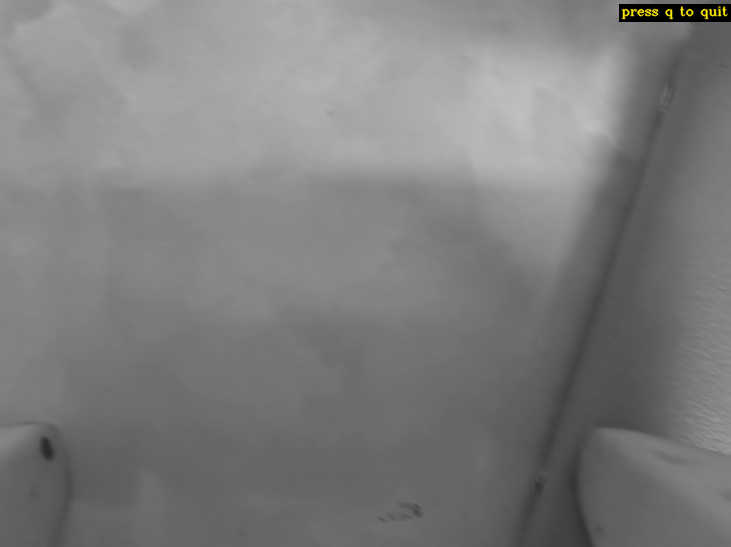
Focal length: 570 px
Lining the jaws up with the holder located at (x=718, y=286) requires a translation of 0.065m to the right and 0.025m up.
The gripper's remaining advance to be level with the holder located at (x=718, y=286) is 0.011m.
